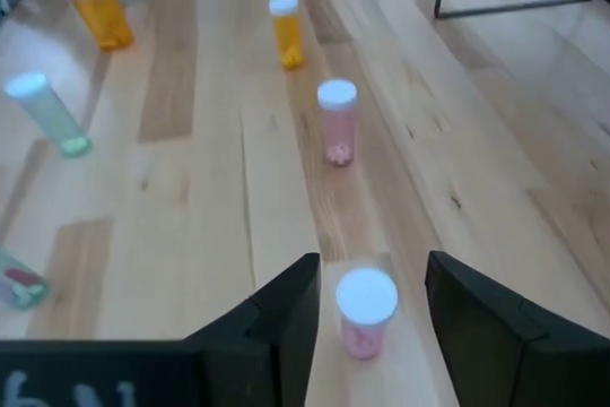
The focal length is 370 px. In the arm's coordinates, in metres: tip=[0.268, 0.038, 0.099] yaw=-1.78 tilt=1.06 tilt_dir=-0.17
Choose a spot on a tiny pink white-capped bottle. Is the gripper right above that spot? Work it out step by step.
Tiny pink white-capped bottle: at (364, 311)
Where the gripper would land: (373, 374)
Gap right in the image ≈ -0.004 m
Gap up in the image ≈ 0.009 m
Image right, in the arm's axes = (cos(yaw), sin(yaw)) = (cos(-1.78), sin(-1.78)) = (-0.208, -0.978)
Image up, in the arm's axes = (-sin(yaw), cos(yaw)) = (0.978, -0.208)
Move = gap right · image right + gap up · image up = -0.004 · (-0.208, -0.978) + 0.009 · (0.978, -0.208) = (0.010, 0.002) m
New position = tip + move = (0.268, 0.038) + (0.010, 0.002) = (0.278, 0.040) m
Length of the move = √(0.010² + 0.002²) = 0.010 m
Lined up (within 0.02 m)? 0.010 < 0.02, so yes
